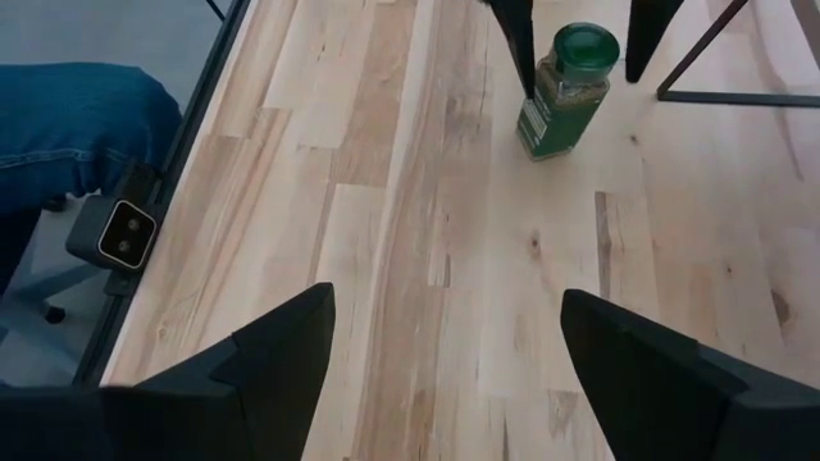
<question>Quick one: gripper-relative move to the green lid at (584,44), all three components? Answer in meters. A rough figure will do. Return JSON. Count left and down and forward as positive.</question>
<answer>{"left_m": -0.11, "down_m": -0.08, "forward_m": 0.21}</answer>
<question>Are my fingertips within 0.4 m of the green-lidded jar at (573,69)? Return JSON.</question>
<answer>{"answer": true}</answer>
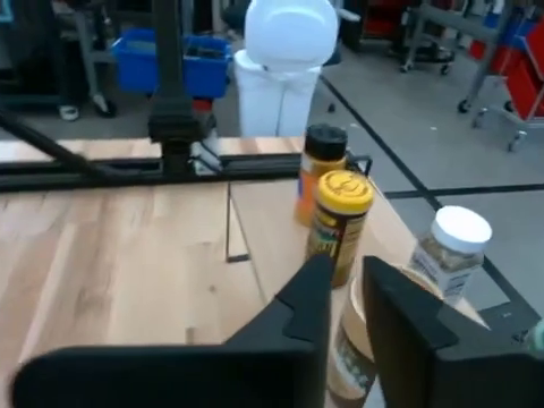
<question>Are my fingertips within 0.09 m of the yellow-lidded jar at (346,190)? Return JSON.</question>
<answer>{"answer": false}</answer>
